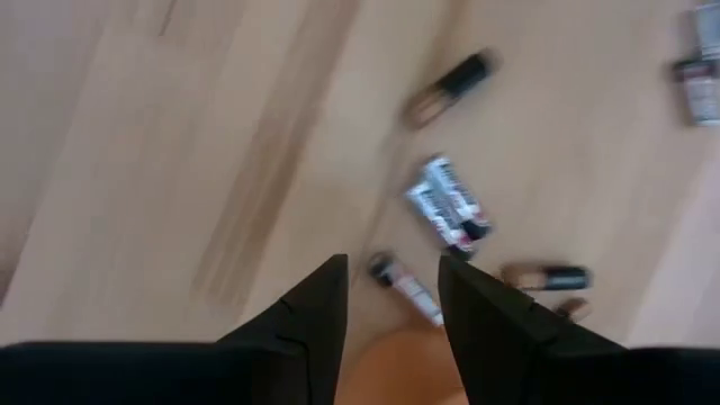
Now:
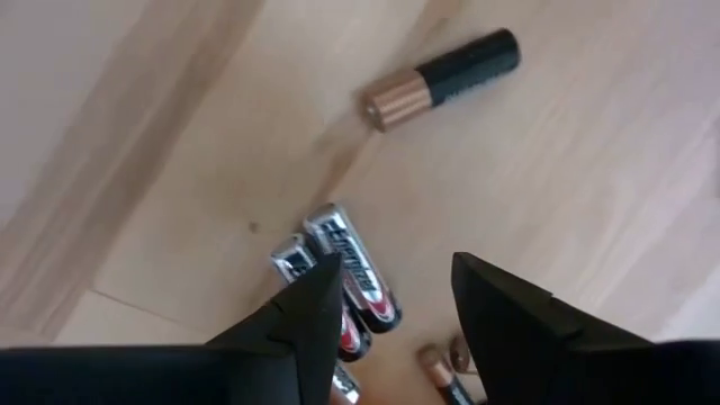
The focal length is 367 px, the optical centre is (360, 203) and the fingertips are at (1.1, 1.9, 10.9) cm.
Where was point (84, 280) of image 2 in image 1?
[256, 265]
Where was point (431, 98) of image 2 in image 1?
[451, 100]
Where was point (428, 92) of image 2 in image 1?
[448, 97]
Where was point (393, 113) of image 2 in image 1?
[427, 115]
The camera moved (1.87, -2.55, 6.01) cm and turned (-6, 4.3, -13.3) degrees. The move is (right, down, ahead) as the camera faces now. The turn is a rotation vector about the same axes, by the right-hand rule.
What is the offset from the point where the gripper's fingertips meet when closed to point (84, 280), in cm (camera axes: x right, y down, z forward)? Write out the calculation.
Match in image 1: (256, 265)
Lens distortion: small
Without the rotation = (256, 265) rotated by (6, -4.3, 13.3) degrees = (219, 198)
Shift in x = 219 − 84 = 135 px
Pixels from centre = 219 − 360 = -141 px
Depth = (focal length × move right − pixels from centre × move ahead) ÷ shift = (367 × 1.87 − (-141) × 6.01) ÷ 135 = (686.29 − (-847.41)) ÷ 135 = 1533.7 ÷ 135 = 11.4 cm
Right of the camera = (x − centre x) × depth ÷ focal length = (84 − 360) × 11.4 ÷ 367 = -8.6 cm
Down from the camera = (y − centre y) × depth ÷ focal length = (280 − 203) × 11.4 ÷ 367 = 2.4 cm
Offset = (right, down, depth) − fingertips = (-8.6, 2.4, 11.4) − (1.1, 1.9, 10.9) = (-9.7, 0.5, 0.5) cm
Is that point where the fingertips would close? no
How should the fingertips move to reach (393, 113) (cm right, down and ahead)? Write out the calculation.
Match in image 1: (427, 115)
Lens distortion: small
Without the rotation = (427, 115) rotated by (6, -4.3, 13.3) degrees = (424, 90)
Shift in x = 424 − 393 = 31 px
Pixels from centre = 424 − 360 = 64 px
Depth = (focal length × move right − pixels from centre × move ahead) ÷ shift = (367 × 1.87 − 64 × 6.01) ÷ 31 = (686.29 − 384.64) ÷ 31 = 301.65 ÷ 31 = 9.7 cm
Right of the camera = (x − centre x) × depth ÷ focal length = (393 − 360) × 9.7 ÷ 367 = 0.9 cm
Down from the camera = (y − centre y) × depth ÷ focal length = (113 − 203) × 9.7 ÷ 367 = -2.4 cm
Offset = (right, down, depth) − fingertips = (0.9, -2.4, 9.7) − (1.1, 1.9, 10.9) = (-0.2, -4.3, -1.2) cm
Is that point where the fingertips would close? no
